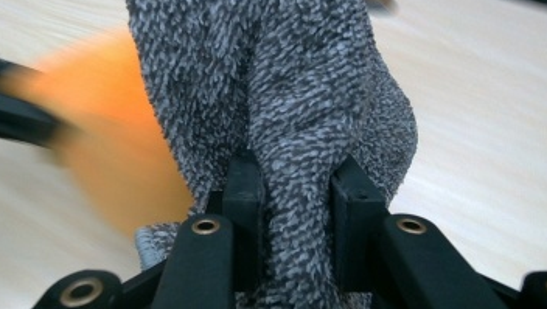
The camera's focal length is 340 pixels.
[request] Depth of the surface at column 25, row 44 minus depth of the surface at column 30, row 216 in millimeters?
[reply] The surface at column 25, row 44 is 89 millimetres farther back.
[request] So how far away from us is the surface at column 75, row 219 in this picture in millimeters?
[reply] Maybe 244 millimetres.
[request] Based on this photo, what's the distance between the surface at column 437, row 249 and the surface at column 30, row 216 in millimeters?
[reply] About 278 millimetres.
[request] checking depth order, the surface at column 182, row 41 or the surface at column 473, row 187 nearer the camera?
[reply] The surface at column 182, row 41, by the look of it.
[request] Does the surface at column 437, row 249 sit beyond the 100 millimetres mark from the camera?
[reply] no
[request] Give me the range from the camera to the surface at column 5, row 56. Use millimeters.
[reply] Its depth is about 321 millimetres.
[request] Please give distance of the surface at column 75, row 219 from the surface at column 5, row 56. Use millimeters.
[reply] Roughly 204 millimetres in a straight line.
